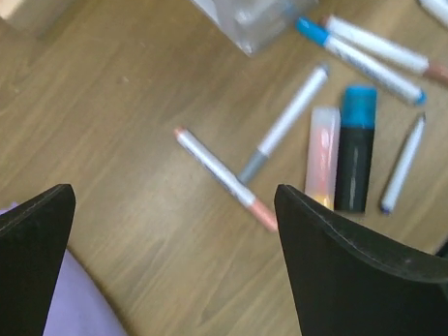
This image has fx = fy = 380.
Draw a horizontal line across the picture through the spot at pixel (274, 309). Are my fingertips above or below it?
Above.
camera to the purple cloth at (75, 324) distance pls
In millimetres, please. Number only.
320
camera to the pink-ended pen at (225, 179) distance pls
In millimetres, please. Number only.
329
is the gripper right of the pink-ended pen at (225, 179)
No.
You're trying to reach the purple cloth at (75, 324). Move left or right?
left
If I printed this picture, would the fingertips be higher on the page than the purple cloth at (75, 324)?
Yes.
